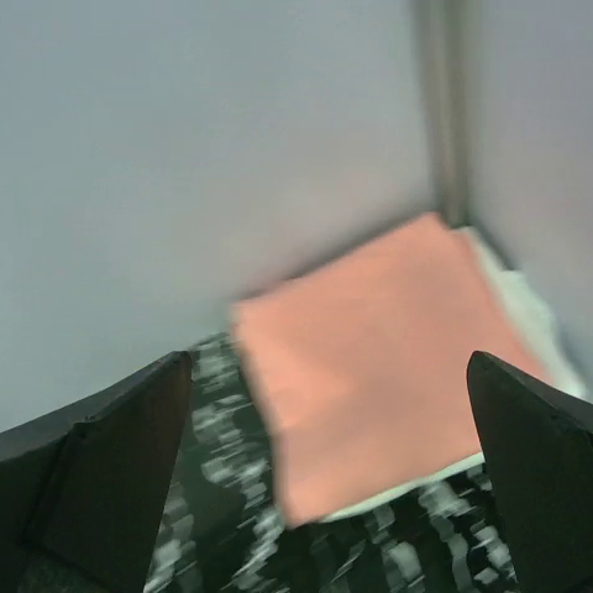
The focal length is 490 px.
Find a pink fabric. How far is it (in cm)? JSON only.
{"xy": [357, 349], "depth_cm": 44.2}
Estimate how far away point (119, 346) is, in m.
0.471
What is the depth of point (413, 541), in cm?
39.5
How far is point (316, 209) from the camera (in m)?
0.440
